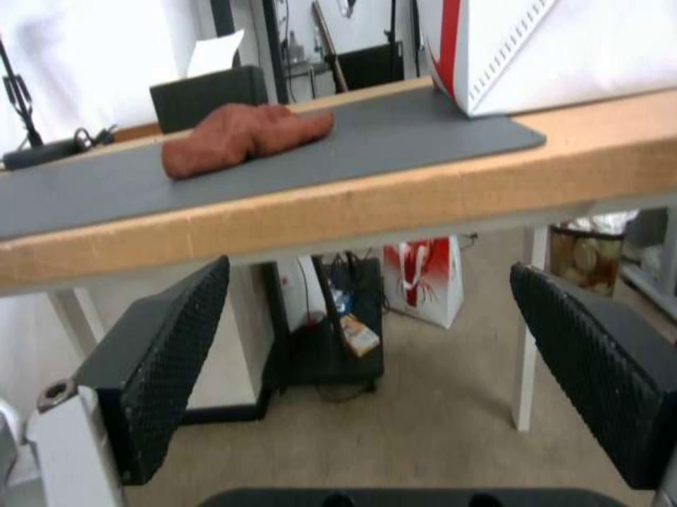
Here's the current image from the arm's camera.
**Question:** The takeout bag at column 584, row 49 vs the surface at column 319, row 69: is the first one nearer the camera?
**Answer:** yes

